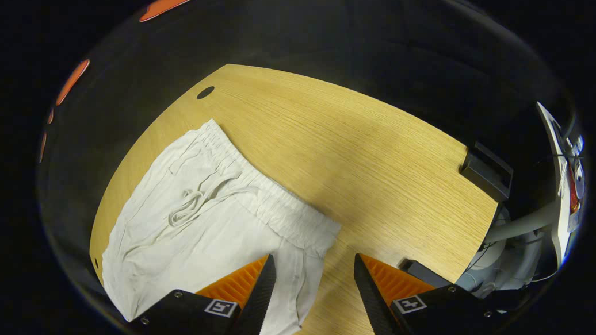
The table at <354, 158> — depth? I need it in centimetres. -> 20.6
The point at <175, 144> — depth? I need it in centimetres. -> 29.0
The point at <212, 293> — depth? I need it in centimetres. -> 7.4
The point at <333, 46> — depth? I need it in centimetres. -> 51.1
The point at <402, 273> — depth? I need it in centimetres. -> 8.6
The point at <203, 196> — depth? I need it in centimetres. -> 21.1
